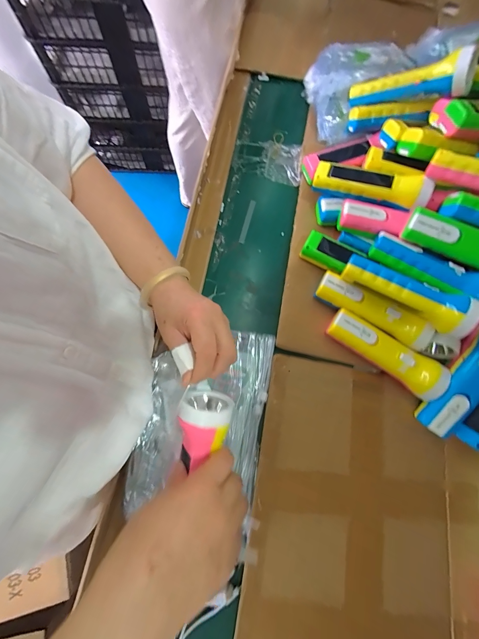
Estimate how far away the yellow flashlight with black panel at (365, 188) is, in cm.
41.1
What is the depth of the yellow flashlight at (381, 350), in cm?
38.6
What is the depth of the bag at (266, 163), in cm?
50.9
